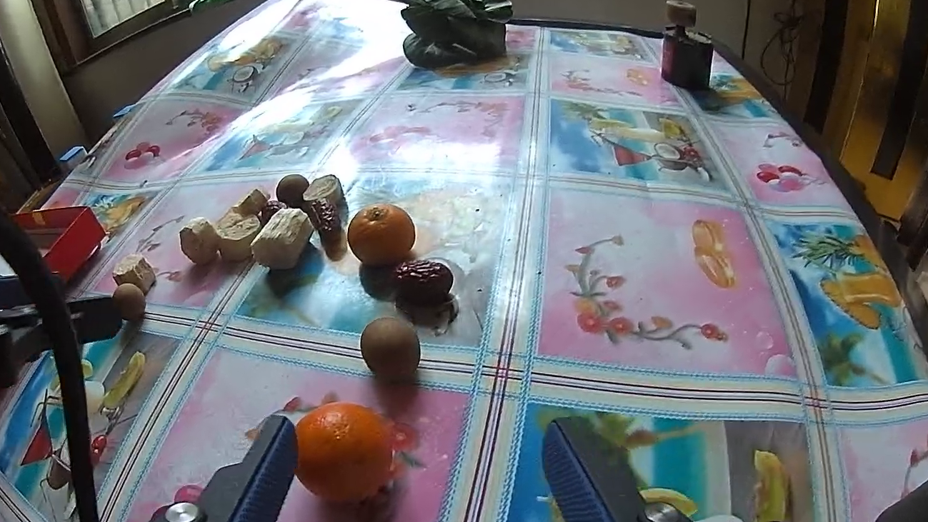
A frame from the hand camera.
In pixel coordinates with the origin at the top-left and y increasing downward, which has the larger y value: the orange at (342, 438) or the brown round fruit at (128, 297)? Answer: The orange.
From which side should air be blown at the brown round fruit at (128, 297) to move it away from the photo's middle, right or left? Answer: Right.
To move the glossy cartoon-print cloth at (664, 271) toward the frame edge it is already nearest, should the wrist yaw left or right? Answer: Left.
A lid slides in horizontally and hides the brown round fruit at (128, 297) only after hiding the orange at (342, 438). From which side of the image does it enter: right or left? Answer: Right.
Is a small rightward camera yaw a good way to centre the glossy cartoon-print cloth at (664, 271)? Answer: Yes.
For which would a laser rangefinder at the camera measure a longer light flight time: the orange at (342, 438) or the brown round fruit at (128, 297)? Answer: The brown round fruit.
